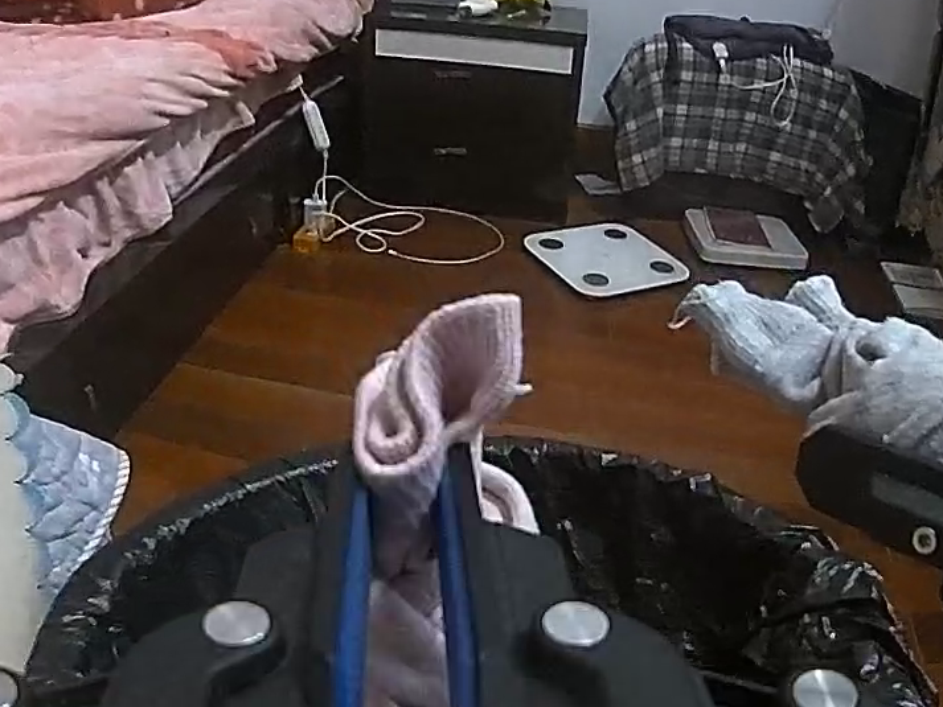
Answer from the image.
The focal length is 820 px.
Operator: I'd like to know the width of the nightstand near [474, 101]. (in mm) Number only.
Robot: 501
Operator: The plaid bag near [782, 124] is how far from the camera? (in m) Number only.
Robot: 1.800
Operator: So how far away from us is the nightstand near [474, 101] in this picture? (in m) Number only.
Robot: 1.850
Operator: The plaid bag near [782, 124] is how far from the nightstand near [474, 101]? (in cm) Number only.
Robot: 75.7
